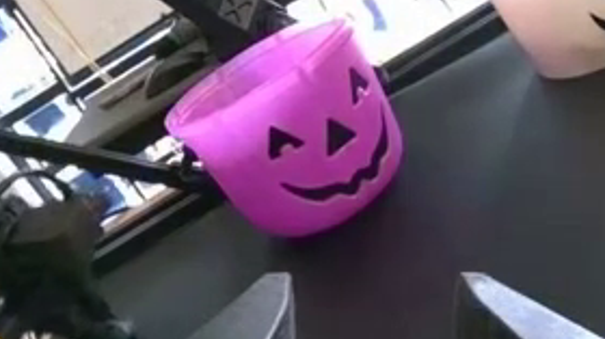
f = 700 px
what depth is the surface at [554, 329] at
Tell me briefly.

The estimated depth of the surface at [554, 329] from the camera is 0.082 meters.

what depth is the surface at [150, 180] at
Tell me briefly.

The estimated depth of the surface at [150, 180] from the camera is 0.758 meters.

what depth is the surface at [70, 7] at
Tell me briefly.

The estimated depth of the surface at [70, 7] from the camera is 3.184 meters.

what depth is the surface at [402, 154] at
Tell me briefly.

The estimated depth of the surface at [402, 154] from the camera is 0.617 meters.

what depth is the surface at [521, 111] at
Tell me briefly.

The estimated depth of the surface at [521, 111] from the camera is 0.565 meters.

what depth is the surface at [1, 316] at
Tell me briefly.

The estimated depth of the surface at [1, 316] from the camera is 0.504 meters.

